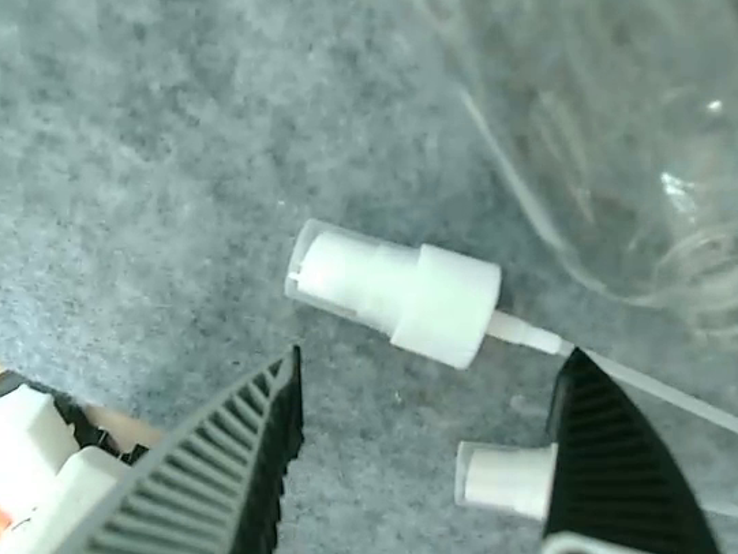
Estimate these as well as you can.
<question>Is the spot at pixel (580, 322) less than 3.7 in from the camera?</question>
<answer>no</answer>
<question>distance from camera to the spot at pixel (206, 526)? Give it in inches. Number only.</question>
<answer>3.3</answer>
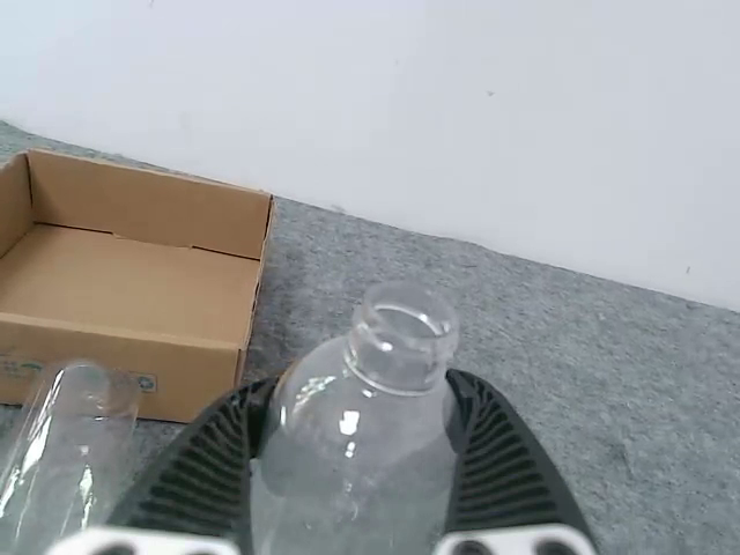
<question>Is the spot at pixel (564, 153) less than 10 in from the camera?</question>
<answer>no</answer>
<question>distance from camera to the spot at pixel (38, 250)? Give it in inches. Number only.</question>
<answer>14.6</answer>
